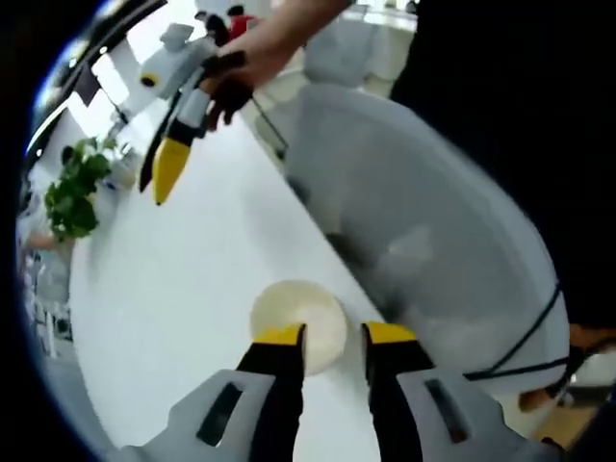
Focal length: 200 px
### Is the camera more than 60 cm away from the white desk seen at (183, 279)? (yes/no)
No.

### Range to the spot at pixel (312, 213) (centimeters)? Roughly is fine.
31

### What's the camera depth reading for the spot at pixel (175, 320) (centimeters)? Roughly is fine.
24

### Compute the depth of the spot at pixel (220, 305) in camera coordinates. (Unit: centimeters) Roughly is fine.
25

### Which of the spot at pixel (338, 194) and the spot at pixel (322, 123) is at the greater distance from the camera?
spot at pixel (338, 194)

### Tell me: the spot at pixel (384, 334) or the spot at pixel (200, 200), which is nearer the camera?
spot at pixel (384, 334)

